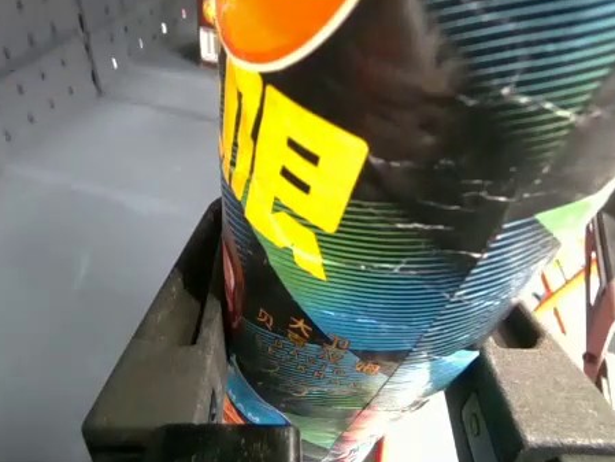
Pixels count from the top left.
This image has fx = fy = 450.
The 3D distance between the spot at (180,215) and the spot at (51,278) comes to 9 centimeters.
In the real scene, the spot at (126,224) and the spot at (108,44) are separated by 22 centimeters, point to point.
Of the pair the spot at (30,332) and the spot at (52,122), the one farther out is the spot at (52,122).
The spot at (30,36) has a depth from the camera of 33 centimeters.
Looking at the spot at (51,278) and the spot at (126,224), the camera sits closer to the spot at (51,278).
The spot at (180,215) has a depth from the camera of 30 centimeters.
